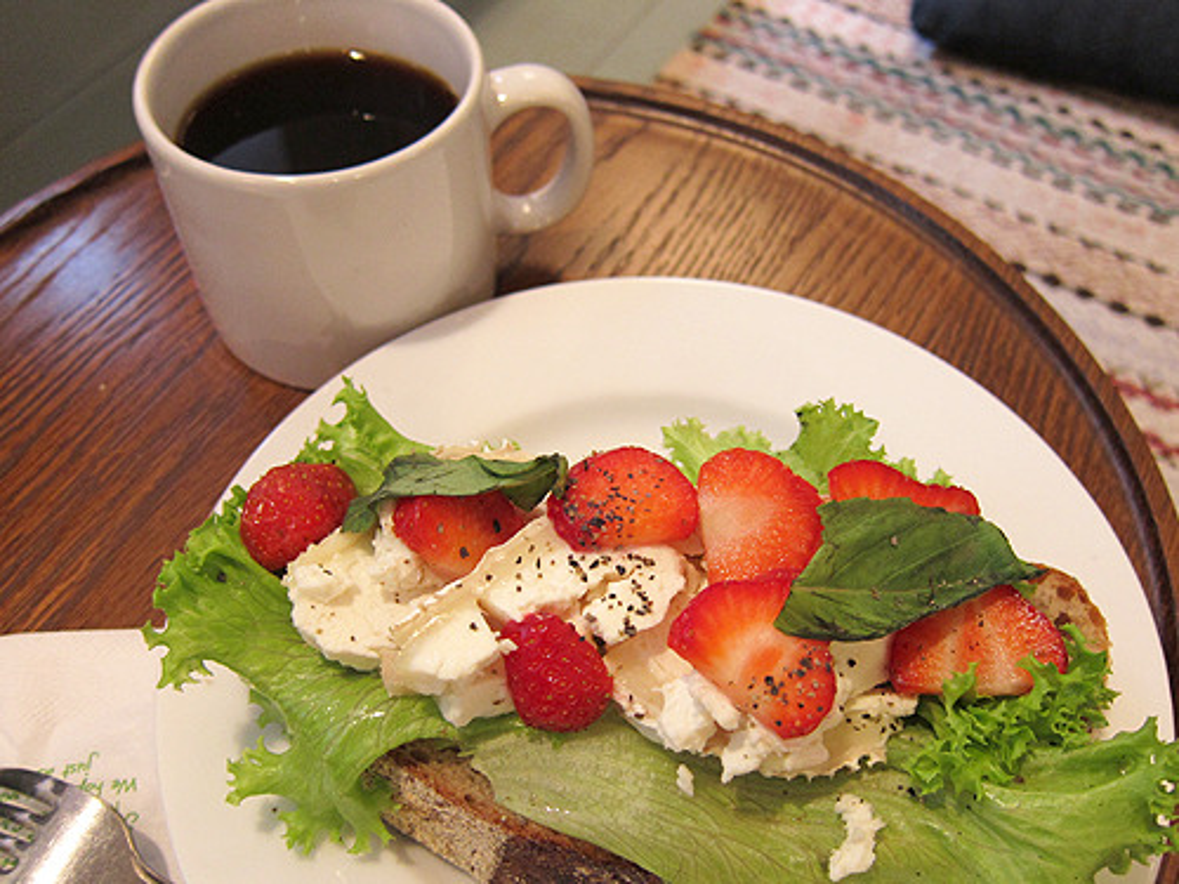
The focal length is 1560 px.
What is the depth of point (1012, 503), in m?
0.374
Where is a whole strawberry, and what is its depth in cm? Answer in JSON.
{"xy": [555, 675], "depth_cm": 31.9}
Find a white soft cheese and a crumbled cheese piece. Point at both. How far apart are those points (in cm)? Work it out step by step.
White soft cheese: pixel (736, 731), depth ~ 31.9 cm
Crumbled cheese piece: pixel (578, 583), depth ~ 33.4 cm
Offset in the image plane ~ 4.4 cm
Depth offset = 33.4 - 31.9 = 1.5 cm
Total distance = sqrt(offset in the image plane**2 + depth offset**2) = sqrt(4.4**2 + 1.5**2) = 4.6 cm
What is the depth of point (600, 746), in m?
0.331
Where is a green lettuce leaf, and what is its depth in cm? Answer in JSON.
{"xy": [291, 670], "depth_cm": 33.7}
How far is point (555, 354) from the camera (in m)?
0.408
